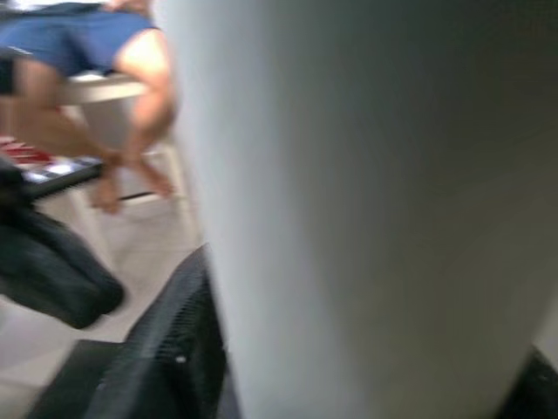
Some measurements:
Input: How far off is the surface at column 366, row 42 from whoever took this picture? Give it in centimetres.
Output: Roughly 4.5 centimetres
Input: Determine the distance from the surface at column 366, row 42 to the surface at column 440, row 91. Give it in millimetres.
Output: Roughly 11 millimetres
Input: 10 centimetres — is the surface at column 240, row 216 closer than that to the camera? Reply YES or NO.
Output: YES
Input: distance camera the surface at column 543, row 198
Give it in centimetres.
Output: Roughly 4.9 centimetres
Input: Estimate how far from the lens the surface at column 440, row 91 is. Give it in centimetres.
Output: Roughly 4.4 centimetres
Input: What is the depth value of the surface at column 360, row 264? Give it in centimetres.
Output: Roughly 5.4 centimetres
